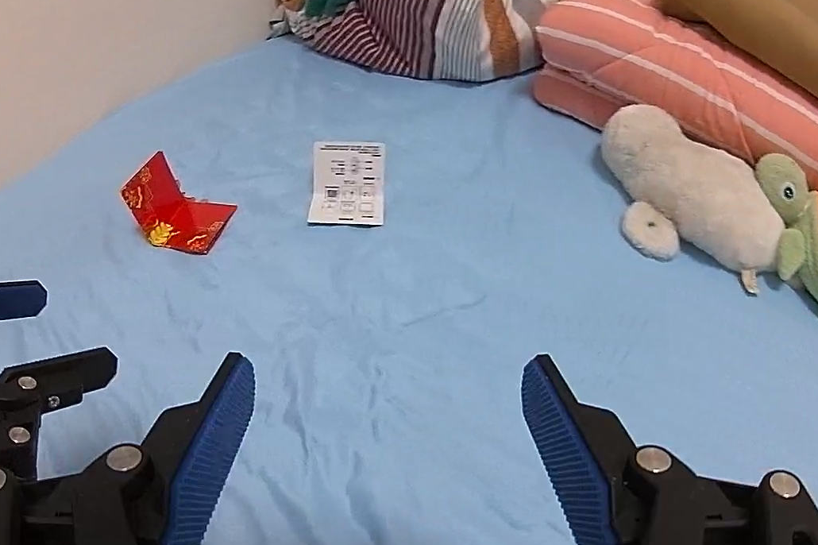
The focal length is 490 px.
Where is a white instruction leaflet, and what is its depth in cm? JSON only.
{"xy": [346, 167], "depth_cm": 60.2}
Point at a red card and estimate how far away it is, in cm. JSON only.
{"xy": [174, 221], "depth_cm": 58.1}
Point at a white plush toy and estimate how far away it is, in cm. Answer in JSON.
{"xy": [695, 192], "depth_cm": 48.3}
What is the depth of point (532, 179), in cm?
61.9
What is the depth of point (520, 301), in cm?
47.8
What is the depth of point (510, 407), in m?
0.397
